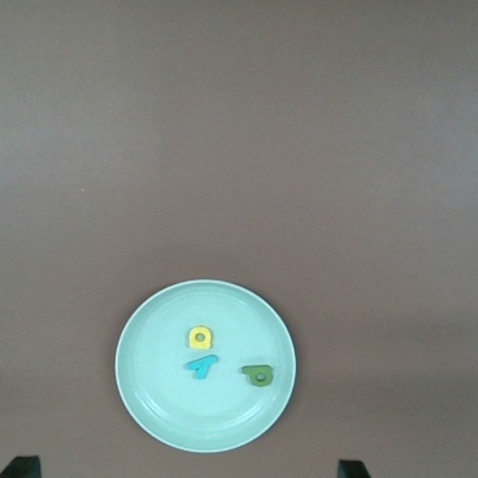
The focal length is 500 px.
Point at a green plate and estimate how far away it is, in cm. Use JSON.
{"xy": [204, 396], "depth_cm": 57.8}
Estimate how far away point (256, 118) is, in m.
0.534
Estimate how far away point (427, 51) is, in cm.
52.2
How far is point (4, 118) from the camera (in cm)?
53.7
